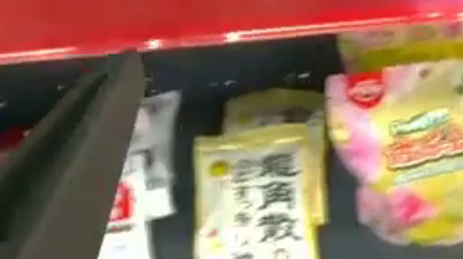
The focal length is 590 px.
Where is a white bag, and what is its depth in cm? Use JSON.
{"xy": [262, 207], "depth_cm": 63.7}
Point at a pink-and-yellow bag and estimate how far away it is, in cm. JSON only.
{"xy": [433, 144], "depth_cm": 53.5}
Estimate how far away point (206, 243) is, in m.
0.619
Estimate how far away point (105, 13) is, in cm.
27.6
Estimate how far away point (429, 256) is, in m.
0.616
